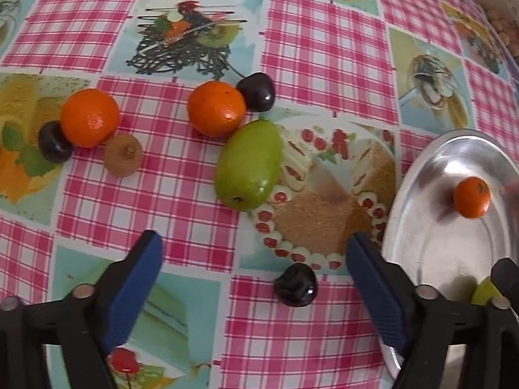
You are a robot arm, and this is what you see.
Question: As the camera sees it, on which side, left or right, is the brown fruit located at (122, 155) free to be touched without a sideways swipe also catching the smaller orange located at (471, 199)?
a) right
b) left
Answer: b

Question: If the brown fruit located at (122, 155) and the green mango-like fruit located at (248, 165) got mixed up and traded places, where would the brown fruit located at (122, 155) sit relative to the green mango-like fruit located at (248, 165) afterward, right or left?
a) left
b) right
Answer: b

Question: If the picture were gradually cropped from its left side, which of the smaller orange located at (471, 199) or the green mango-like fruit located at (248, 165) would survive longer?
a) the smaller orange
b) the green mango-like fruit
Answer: a

